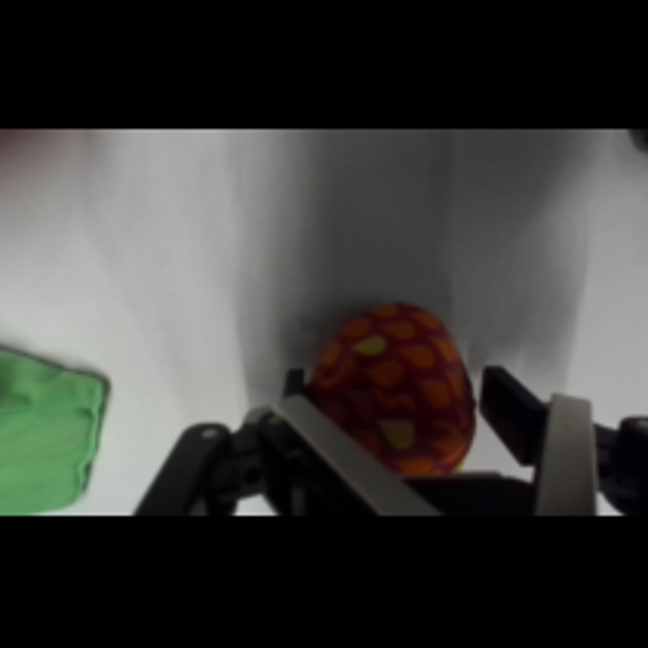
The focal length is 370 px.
Estimate the real-world distance between the spot at pixel (585,228) and the red ball at (394,391).
A) 10.2 cm B) 6.3 cm

A

What is the distance between the camera and the green cloth at (32,443)?
A) 25.1 cm B) 10.4 cm C) 16.2 cm

C

What depth would a depth sensor at the camera report for the red ball at (394,391)?
A) 5.6 cm B) 8.3 cm C) 12.1 cm D) 17.6 cm

C

